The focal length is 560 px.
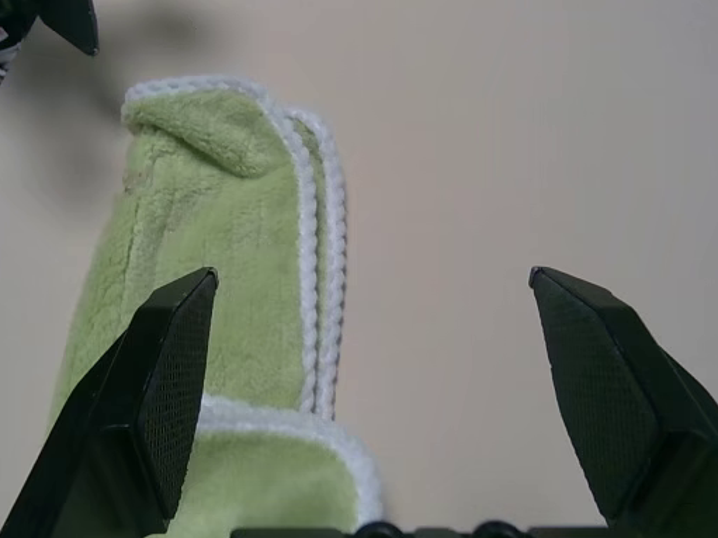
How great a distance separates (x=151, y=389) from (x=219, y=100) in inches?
8.06

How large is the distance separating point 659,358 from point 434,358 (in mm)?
160

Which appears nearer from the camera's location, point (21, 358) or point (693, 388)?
point (693, 388)

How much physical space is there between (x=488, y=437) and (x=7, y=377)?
211mm

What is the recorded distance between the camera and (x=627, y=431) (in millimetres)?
88

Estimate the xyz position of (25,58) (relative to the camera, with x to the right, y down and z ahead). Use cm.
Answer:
(-19.8, -12.5, 31.3)

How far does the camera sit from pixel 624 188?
28.8cm

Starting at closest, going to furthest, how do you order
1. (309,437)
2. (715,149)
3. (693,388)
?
(693,388) < (309,437) < (715,149)

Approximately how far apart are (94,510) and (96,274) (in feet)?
0.64

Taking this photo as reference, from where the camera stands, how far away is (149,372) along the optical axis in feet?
0.29

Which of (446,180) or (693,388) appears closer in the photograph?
(693,388)

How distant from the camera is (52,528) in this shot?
0.214 ft

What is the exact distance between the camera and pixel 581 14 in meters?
0.34

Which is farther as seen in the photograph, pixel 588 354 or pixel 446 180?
pixel 446 180

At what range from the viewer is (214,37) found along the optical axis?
1.064 feet

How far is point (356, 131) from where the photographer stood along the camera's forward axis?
0.970 feet

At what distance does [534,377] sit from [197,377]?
17.3cm

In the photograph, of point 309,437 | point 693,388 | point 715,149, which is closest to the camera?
point 693,388

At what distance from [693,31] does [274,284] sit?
30.4 cm

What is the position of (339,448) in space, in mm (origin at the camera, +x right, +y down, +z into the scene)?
(-8, 70, 216)

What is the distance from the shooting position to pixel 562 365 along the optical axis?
113 mm

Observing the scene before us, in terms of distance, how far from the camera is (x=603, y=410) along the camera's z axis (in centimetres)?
9.6

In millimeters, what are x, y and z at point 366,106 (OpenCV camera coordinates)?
(4, -90, 305)
